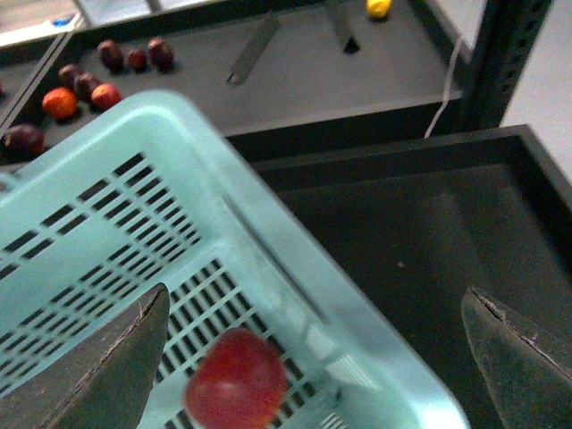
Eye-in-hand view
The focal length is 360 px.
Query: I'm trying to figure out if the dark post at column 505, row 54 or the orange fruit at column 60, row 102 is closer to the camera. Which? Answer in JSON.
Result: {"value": "dark post"}
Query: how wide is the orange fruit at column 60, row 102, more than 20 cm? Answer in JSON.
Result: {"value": false}
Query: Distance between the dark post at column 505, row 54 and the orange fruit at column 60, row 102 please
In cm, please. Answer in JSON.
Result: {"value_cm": 109}
